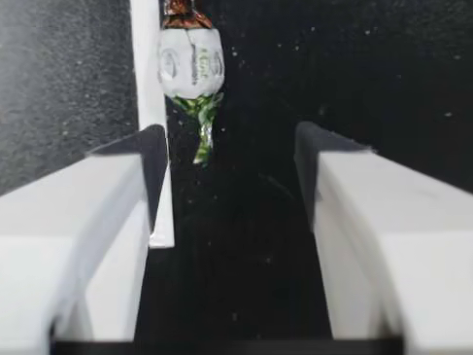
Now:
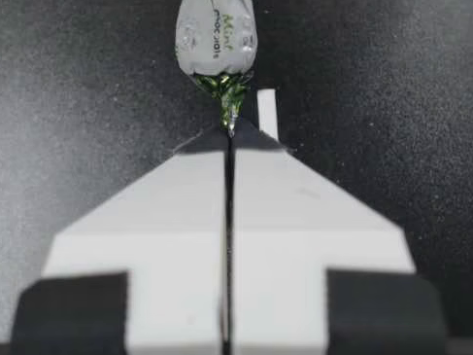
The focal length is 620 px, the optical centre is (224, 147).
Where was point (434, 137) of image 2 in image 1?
out of view
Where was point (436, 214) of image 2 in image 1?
out of view
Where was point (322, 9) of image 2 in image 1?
out of view
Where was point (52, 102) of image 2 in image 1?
out of view
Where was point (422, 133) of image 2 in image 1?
out of view
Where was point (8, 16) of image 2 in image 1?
out of view
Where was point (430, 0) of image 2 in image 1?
out of view
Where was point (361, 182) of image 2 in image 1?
out of view
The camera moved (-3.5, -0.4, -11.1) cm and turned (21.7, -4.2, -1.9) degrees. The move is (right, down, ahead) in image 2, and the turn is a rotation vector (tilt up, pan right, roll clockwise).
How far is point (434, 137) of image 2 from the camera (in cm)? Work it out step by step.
Same point in image 1: out of view, so can't triangulate
Estimated depth ≈ 31.9 cm
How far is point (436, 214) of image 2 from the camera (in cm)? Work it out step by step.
Same point in image 1: out of view, so can't triangulate
Estimated depth ≈ 30.6 cm
